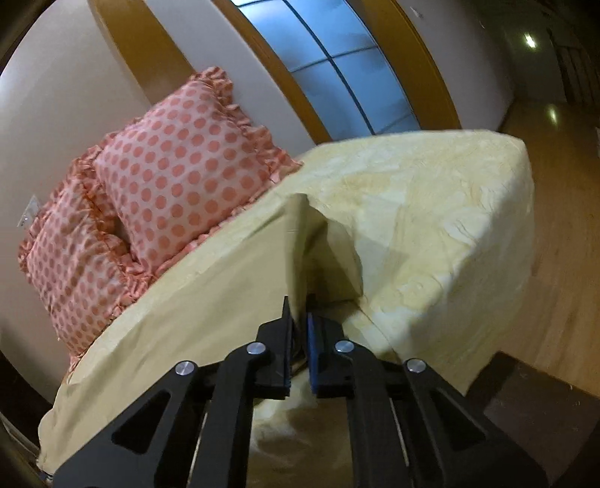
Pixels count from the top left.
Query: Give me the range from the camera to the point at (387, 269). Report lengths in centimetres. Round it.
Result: It's 11 cm away.
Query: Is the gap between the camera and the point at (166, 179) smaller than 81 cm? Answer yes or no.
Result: Yes.
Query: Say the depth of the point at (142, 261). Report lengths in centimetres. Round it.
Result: Somewhere near 44 cm.
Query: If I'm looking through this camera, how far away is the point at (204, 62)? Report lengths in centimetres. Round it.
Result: Around 48 cm.
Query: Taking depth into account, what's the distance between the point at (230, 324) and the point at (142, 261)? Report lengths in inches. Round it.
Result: About 17 in, straight-line.
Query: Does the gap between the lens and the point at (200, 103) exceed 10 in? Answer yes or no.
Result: Yes.
